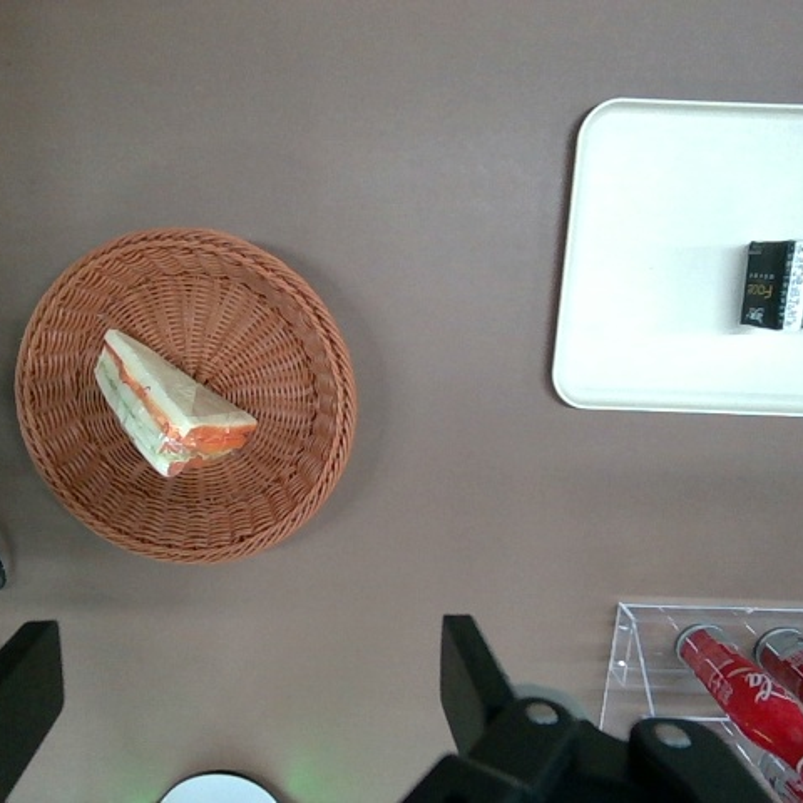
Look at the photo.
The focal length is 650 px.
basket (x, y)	x=285, y=318
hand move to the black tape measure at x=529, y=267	Black tape measure not found.
